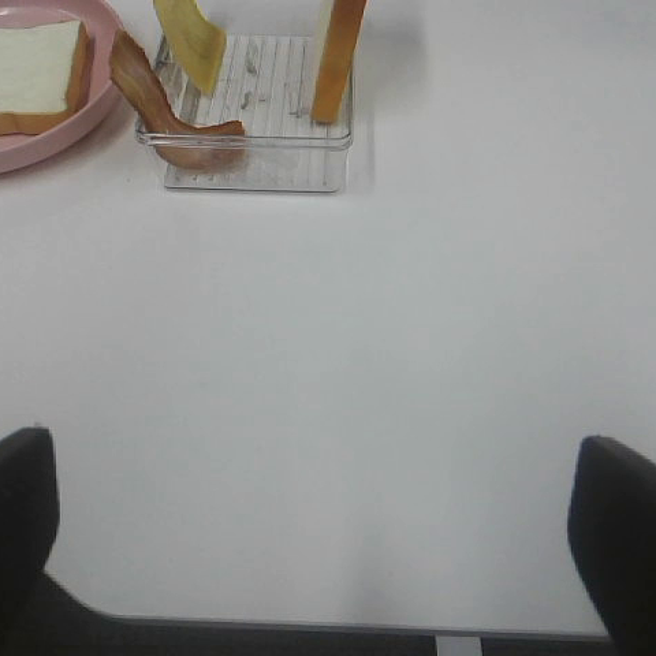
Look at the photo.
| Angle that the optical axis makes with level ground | 58 degrees |
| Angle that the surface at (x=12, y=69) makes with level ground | 4 degrees |
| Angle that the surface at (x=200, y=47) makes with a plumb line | 25 degrees |
